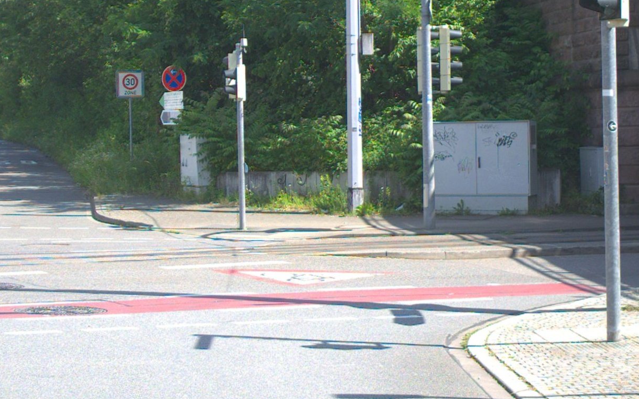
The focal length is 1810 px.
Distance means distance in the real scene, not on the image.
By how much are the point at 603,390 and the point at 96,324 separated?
5505mm

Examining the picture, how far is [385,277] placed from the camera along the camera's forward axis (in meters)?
20.5

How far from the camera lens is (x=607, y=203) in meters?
33.9

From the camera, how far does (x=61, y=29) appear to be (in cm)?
6154

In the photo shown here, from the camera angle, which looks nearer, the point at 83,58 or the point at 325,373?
the point at 325,373

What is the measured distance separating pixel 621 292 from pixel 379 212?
49.2 feet

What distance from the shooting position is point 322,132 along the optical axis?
119 feet

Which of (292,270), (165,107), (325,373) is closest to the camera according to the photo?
(325,373)

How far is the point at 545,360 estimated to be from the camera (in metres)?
13.3

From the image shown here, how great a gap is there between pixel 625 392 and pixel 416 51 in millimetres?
24923

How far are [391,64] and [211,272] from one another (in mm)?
17000

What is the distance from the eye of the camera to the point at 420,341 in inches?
586

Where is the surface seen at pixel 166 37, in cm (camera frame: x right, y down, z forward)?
(-342, -360, 4026)

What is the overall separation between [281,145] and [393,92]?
2684 millimetres

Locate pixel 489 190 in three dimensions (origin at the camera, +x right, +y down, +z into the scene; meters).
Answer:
(3.22, -0.17, 34.33)

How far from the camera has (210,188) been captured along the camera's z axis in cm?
3766

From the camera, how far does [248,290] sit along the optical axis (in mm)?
18751

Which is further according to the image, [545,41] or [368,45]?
[545,41]

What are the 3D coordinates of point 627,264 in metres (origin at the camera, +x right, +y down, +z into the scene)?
(3.80, 0.80, 22.42)

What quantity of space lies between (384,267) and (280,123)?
58.4 feet

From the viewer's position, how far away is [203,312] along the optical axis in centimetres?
1664

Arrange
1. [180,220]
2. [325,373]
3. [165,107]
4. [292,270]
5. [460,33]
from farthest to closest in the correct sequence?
1. [165,107]
2. [180,220]
3. [460,33]
4. [292,270]
5. [325,373]

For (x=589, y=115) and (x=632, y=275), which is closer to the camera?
(x=632, y=275)
